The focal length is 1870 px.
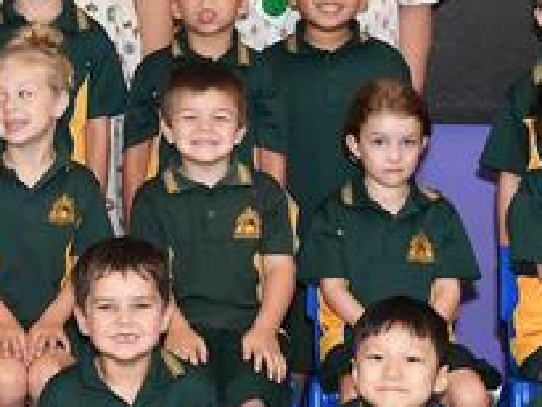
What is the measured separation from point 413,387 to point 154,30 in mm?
1326

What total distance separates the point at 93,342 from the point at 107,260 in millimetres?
152

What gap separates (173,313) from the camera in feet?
12.0

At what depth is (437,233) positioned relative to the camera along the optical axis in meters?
3.86

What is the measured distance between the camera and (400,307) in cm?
339

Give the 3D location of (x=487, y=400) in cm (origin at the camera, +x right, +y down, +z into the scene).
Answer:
(41, 38, 366)

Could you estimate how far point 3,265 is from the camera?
3795 mm

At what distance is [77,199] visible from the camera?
3810 mm

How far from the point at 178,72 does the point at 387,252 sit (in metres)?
0.56

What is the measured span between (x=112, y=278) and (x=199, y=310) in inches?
17.6

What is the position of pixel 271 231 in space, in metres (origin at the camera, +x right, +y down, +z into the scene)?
(0.00, 0.06, 3.83)

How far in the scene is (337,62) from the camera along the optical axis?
4.18m

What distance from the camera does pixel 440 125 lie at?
5088 millimetres

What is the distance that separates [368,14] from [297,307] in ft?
2.60

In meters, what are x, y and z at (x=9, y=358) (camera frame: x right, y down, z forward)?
(-0.51, 0.30, 3.64)

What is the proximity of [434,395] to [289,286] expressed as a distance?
48cm

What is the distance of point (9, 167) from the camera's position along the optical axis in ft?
12.5

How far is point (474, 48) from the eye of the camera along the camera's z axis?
5.07m
